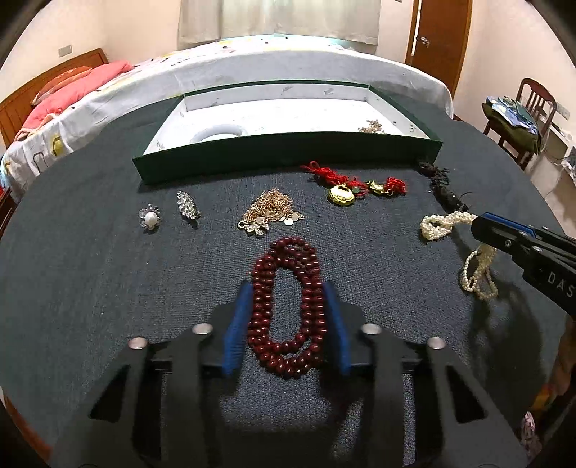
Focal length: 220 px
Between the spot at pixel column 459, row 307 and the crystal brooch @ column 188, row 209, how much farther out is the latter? roughly 4.3 cm
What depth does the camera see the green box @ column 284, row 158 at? roughly 19.3 cm
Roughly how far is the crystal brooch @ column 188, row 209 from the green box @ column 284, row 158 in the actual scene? roughly 9.5 cm
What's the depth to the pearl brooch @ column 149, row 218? roughly 14.7 cm
